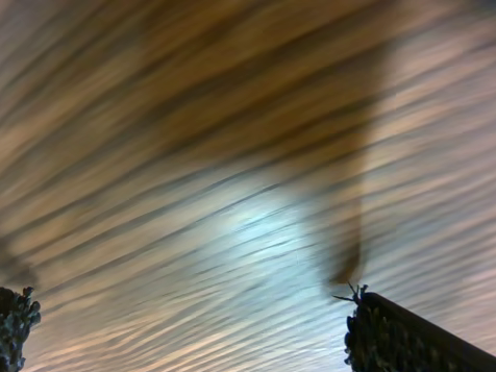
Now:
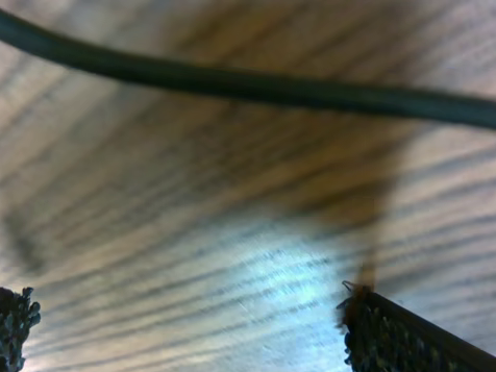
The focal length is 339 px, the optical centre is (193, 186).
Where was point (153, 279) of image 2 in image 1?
[13, 222]
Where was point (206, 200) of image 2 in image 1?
[39, 120]
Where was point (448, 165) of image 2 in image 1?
[296, 48]
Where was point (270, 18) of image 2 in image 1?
out of view
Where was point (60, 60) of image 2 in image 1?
out of view
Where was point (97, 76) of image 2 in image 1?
out of view
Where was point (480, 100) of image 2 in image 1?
out of view
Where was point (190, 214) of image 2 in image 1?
[26, 139]
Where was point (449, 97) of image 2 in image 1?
out of view
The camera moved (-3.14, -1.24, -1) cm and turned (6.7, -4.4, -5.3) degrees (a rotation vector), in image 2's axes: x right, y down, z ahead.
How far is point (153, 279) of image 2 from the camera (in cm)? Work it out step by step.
Match in image 1: (13, 222)
Lens distortion: small
With the camera's turn undone = (13, 222) rotated by (-6.7, 4.4, 5.3) degrees = (38, 245)
Shift in x = 38 − 153 = -115 px
Pixels from centre = 38 − 193 = -155 px
Depth = (focal length × move right − pixels from centre × move ahead) ÷ shift = (339 × (-3.14) − (-155) × (-1)) ÷ (-115) = (-1064.46 − 155) ÷ (-115) = -1219.46 ÷ (-115) = 10.6 cm
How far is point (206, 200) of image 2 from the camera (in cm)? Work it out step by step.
Match in image 1: (39, 120)
Lens distortion: small
With the camera's turn undone = (39, 120) rotated by (-6.7, 4.4, 5.3) degrees = (76, 150)
Shift in x = 76 − 206 = -130 px
Pixels from centre = 76 − 193 = -117 px
Depth = (focal length × move right − pixels from centre × move ahead) ÷ shift = (339 × (-3.14) − (-117) × (-1)) ÷ (-130) = (-1064.46 − 117) ÷ (-130) = -1181.46 ÷ (-130) = 9.1 cm
